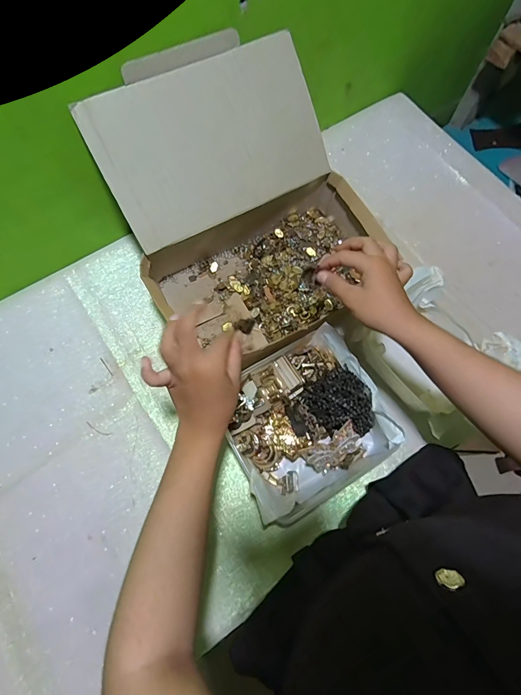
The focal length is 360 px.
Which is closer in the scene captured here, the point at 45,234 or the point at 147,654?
the point at 147,654

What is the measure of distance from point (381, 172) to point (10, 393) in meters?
0.744

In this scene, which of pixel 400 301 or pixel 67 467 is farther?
pixel 67 467

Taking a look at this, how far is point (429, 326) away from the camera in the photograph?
1.210ft

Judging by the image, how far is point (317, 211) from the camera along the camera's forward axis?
629mm

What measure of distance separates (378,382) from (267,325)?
0.642 feet

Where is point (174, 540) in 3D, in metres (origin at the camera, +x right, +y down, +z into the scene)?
(-0.073, 0.165, 0.304)

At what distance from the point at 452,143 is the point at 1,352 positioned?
88.7 cm

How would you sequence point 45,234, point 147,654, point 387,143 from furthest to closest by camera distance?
point 387,143
point 45,234
point 147,654

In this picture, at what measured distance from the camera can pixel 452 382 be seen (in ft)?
1.180

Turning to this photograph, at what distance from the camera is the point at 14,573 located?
462 mm

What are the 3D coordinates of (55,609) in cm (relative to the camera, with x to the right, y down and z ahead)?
(-26.0, 33.1, 45.0)

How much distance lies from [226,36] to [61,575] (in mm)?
722

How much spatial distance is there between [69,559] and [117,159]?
0.522m

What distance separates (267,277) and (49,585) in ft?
1.715

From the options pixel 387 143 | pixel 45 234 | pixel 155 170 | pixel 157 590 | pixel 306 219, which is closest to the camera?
pixel 157 590

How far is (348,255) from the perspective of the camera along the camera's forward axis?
396 millimetres

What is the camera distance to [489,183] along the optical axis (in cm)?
66.8

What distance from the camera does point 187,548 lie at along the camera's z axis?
30.5cm

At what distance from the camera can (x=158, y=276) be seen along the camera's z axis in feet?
1.937

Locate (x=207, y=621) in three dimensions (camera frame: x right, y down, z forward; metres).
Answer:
(-0.067, 0.344, 0.447)

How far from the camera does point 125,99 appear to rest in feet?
1.424

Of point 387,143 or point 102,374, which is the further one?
point 387,143
